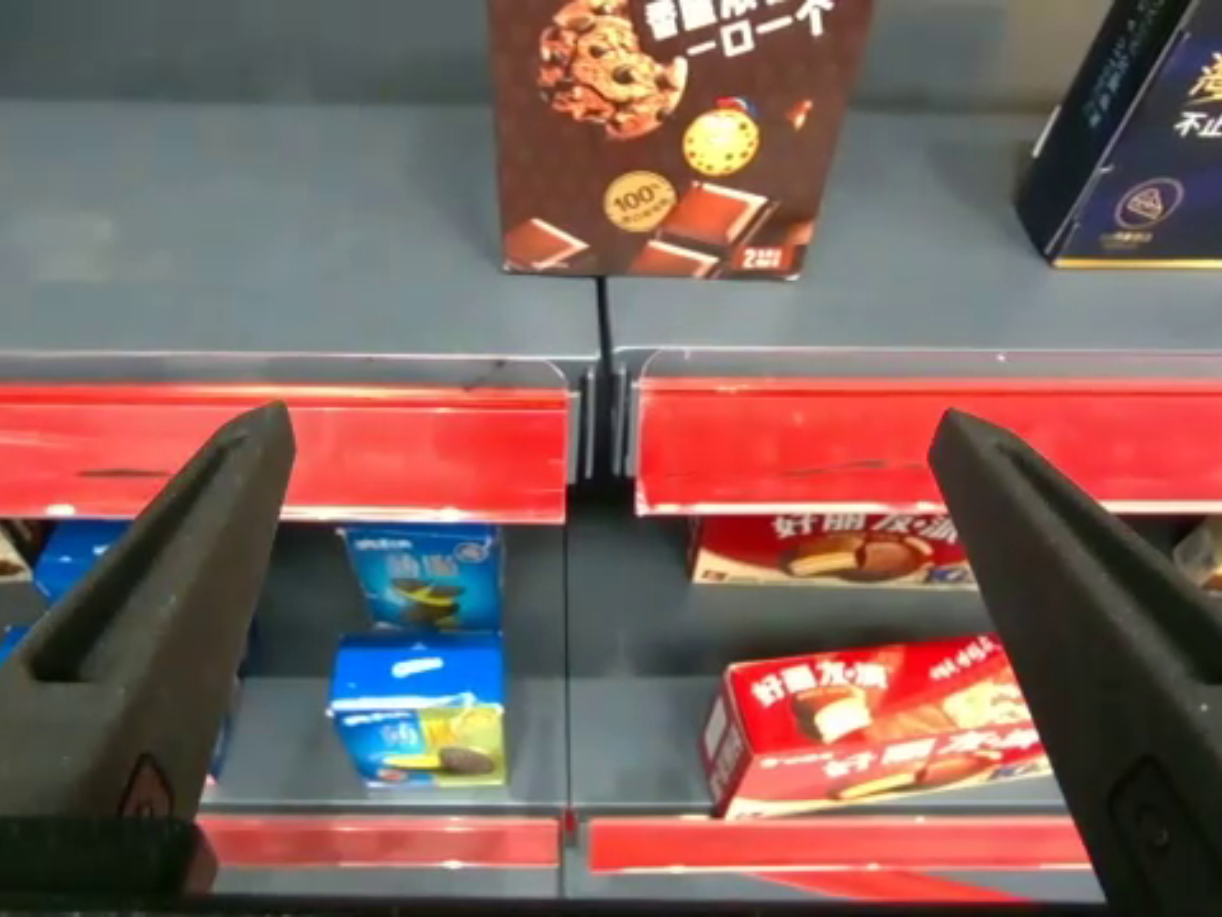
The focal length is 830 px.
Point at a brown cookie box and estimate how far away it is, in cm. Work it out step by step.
Position in the image: (678, 128)
Endpoints: (497, 140), (836, 140)
Span in pixels = 836 − 497 = 339 px
Real span ≈ 9.0 cm
Distance = focal length × real span ÷ span in pixels = 830 × 9.0 ÷ 339 = 22.0 cm
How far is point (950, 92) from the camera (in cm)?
31.6
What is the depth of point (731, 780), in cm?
47.3
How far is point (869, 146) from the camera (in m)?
0.296
